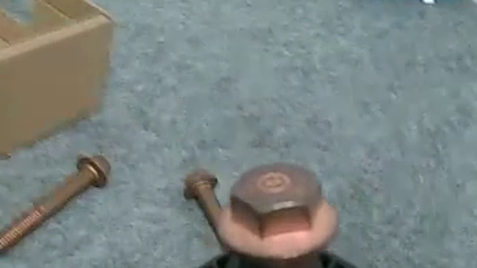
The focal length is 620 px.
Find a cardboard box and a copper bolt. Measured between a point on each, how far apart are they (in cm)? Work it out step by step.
Cardboard box: at (30, 78), depth ≈ 29.8 cm
Copper bolt: at (93, 168), depth ≈ 29.7 cm
Difference in the image plane ≈ 5.3 cm
Depth difference = 29.8 - 29.7 = 0.1 cm
Straight-line distance = sqrt(difference in the image plane^2 + depth difference^2) = sqrt(5.3^2 + 0.1^2) = 5.3 cm
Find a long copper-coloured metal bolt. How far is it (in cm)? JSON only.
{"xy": [200, 185], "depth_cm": 31.1}
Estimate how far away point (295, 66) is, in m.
0.426
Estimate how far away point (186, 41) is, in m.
0.415
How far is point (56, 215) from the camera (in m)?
0.282
